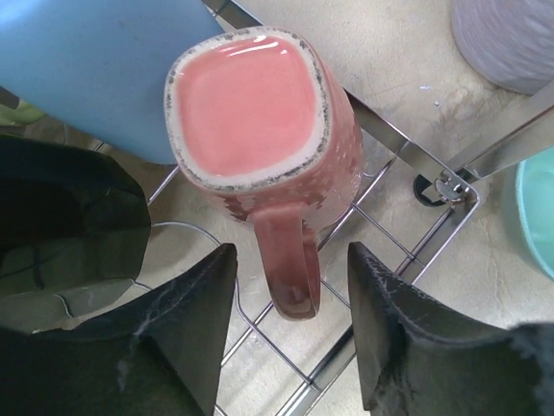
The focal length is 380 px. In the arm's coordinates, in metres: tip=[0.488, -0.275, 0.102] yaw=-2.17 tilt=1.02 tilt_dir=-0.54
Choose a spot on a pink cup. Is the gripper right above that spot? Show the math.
Pink cup: at (264, 129)
Where the gripper would land: (292, 251)
Offset right in the picture ~ 0.001 m
Offset up in the picture ~ 0.029 m
Picture right, in the arm's axes = (cos(yaw), sin(yaw)) = (cos(-2.17), sin(-2.17)) = (-0.564, -0.826)
Picture up, in the arm's axes = (-sin(yaw), cos(yaw)) = (0.826, -0.564)
Move = offset right * picture right + offset up * picture up = 0.001 * (-0.564, -0.826) + 0.029 * (0.826, -0.564) = (0.023, -0.017) m
Goal = tip + move = (0.488, -0.275) + (0.023, -0.017) = (0.511, -0.292) m
Length of the move = sqrt(0.023**2 + (-0.017)**2) = 0.029 m
Lined up (within 0.02 m)? 0.029 >= 0.02, so no
